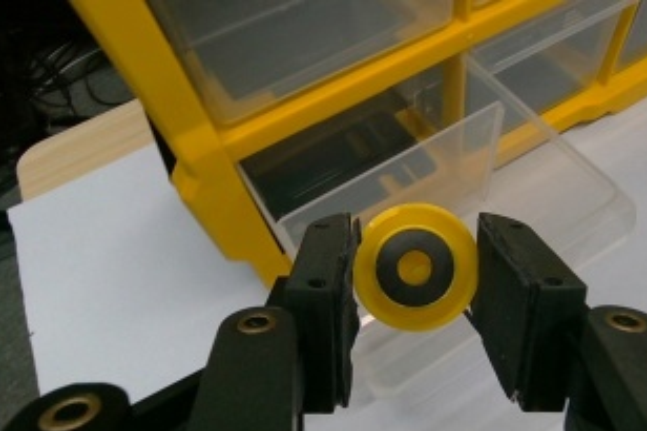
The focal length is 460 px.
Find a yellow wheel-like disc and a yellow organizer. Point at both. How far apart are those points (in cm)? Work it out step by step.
Yellow wheel-like disc: pixel (416, 253), depth ≈ 9.4 cm
Yellow organizer: pixel (244, 70), depth ≈ 16.8 cm
Offset in the image plane ≈ 8.9 cm
Depth offset = 16.8 − 9.4 = 7.4 cm
Distance = √(offset in the image plane² + depth offset²) = √(8.9² + 7.4²) = 11.6 cm
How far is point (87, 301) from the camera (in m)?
0.29
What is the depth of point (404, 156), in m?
0.19
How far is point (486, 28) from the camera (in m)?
0.21
